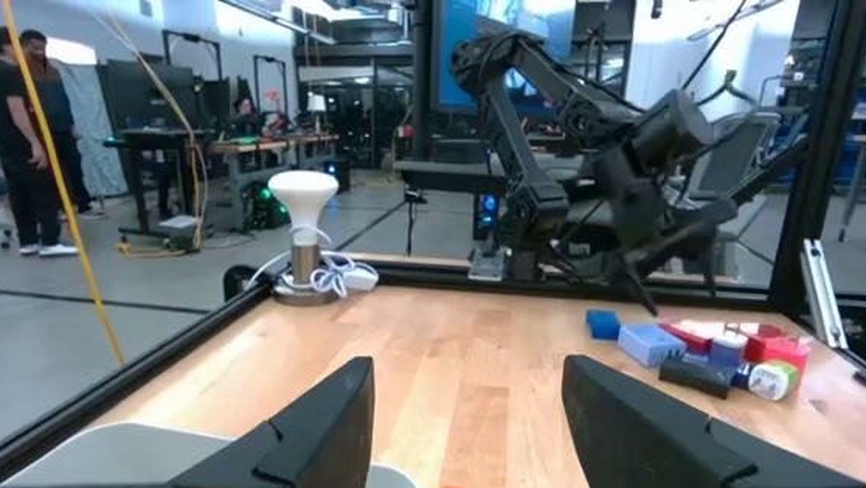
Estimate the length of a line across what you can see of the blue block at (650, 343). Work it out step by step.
Physical size ≈ 4.5 cm
Opposite edges: (639, 363), (660, 328)
Apparent size = √((660 - 639)² + (363 - 328)²) = 41 px
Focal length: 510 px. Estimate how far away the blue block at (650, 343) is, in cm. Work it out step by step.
Distance from the camera = focal length · physical size / apparent size = 510 · 4.5 / 41 = 56.0 cm
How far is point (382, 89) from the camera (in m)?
5.168
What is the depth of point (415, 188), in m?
1.299
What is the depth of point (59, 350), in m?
2.407
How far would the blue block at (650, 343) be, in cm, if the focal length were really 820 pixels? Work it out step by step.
Distance from the camera = focal length · physical size / apparent size = 820 · 4.5 / 41 = 90.0 cm
